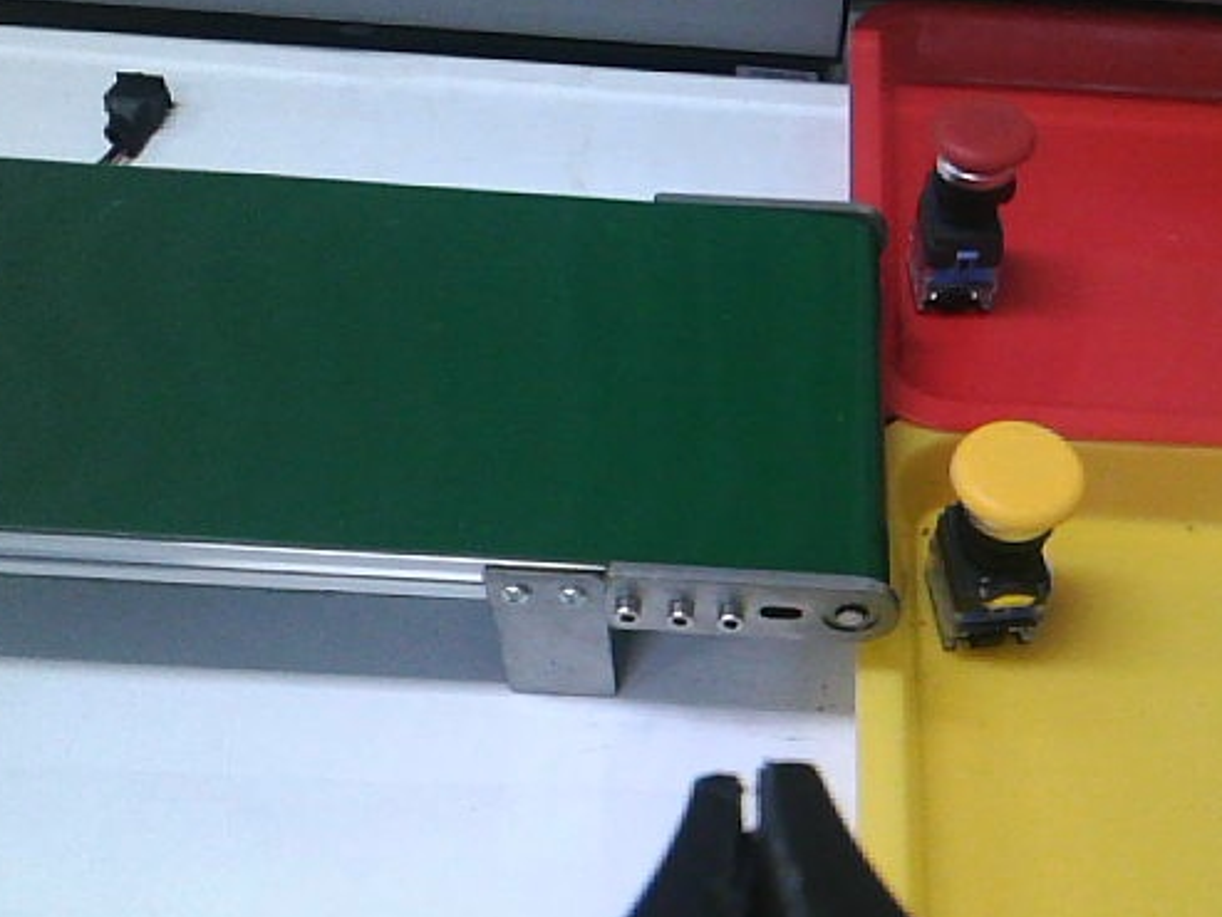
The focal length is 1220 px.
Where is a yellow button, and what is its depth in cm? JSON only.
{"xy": [1017, 474], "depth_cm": 34.1}
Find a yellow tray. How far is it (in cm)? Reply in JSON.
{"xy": [1220, 831], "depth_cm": 36.0}
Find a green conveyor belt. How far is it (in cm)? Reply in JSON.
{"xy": [236, 360], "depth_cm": 36.4}
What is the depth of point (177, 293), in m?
0.378
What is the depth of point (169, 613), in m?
0.395
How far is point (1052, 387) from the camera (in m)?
0.460
